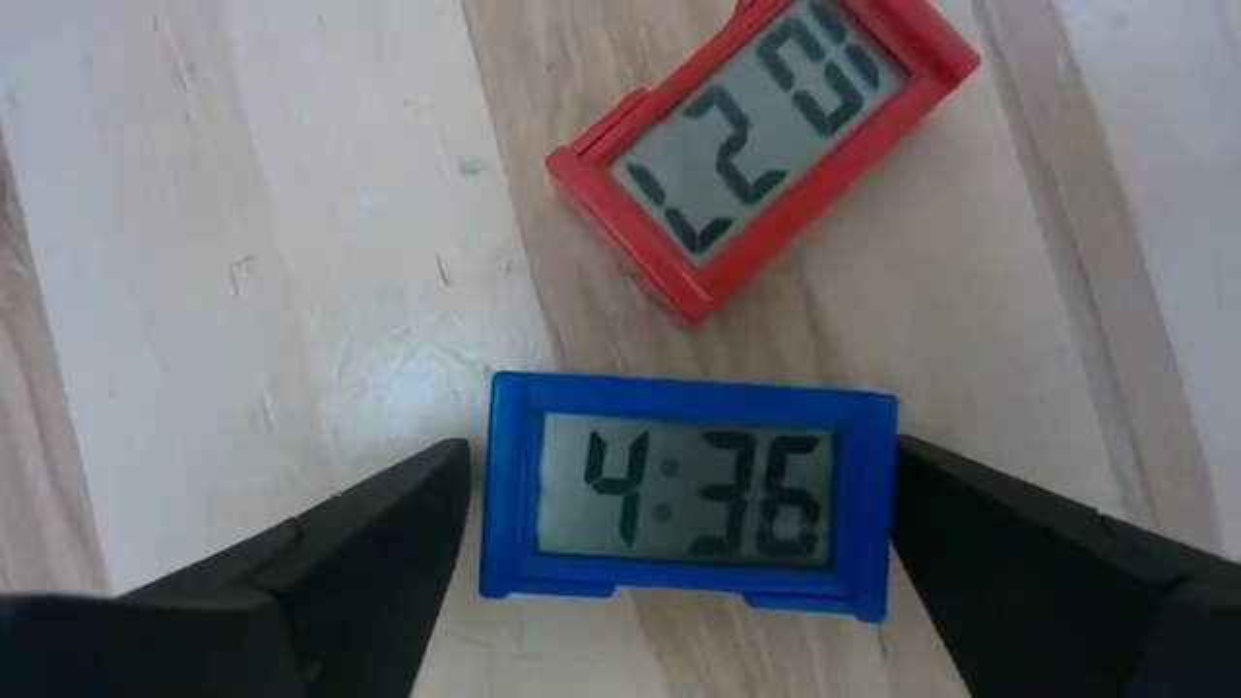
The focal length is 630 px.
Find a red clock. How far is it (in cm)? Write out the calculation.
Location: (726, 154)
Edge pixels: (701, 49), (836, 196)
Apparent size = sqrt((836 - 701)^2 + (196 - 49)^2) = 200 px
True size: about 3.3 cm
Distance from the camera = focal length * true size / apparent size = 630 * 3.3 / 200 = 10.4 cm
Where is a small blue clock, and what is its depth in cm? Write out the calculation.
Location: (673, 483)
Edge pixels: (487, 482), (890, 507)
Apparent size = sqrt((890 - 487)^2 + (507 - 482)^2) = 404 px
True size: about 6.3 cm
Distance from the camera = focal length * true size / apparent size = 630 * 6.3 / 404 = 9.8 cm
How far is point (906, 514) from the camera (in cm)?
9.8
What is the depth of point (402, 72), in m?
0.115
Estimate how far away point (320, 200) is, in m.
0.115
